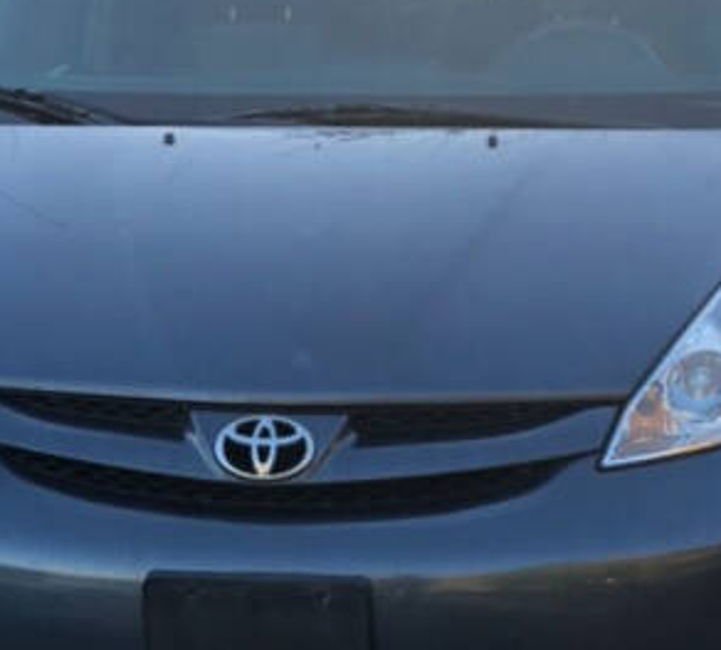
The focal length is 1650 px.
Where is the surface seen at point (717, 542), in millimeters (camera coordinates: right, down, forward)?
(482, 294, 2217)

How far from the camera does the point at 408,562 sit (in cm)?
217

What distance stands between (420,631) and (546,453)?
11.7 inches

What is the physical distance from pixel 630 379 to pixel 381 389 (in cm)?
35

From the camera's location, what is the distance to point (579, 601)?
2180mm

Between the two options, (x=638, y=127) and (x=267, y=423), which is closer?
(x=267, y=423)

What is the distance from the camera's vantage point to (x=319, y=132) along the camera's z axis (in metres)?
3.02

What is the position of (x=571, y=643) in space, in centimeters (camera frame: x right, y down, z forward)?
(28, 42, 219)

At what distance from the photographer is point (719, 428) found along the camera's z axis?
2.31 meters

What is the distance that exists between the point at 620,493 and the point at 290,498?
45 centimetres

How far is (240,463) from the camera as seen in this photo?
2245mm

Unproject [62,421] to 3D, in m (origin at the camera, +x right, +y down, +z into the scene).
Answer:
(-0.42, 0.14, 2.34)

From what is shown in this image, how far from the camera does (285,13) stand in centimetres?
349

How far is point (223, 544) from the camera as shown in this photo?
2.19m

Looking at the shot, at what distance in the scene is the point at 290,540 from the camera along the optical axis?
2.19m

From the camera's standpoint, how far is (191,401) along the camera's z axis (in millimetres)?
2295

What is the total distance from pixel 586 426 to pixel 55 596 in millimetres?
757

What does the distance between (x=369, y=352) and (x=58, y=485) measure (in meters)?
0.47

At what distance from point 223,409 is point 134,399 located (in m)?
0.13
